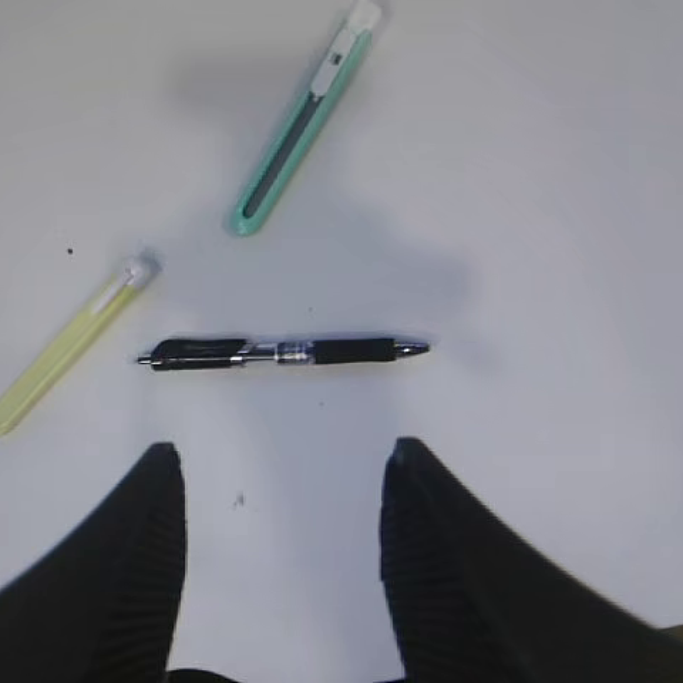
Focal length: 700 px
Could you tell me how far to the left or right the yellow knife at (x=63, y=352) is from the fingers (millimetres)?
Should be 108 mm left.

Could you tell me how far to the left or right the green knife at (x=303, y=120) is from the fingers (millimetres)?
Should be 18 mm right.

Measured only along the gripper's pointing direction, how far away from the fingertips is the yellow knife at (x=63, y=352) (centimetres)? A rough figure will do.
Roughly 23 cm.

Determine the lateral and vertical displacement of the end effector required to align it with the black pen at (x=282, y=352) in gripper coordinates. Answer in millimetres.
It's 6 mm right and 82 mm down in the gripper's frame.

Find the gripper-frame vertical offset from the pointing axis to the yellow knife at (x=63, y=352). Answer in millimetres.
It's 95 mm down in the gripper's frame.

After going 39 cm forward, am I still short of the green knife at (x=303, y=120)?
no

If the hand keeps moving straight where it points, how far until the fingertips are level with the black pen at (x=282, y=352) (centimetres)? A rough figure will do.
Something like 20 cm.

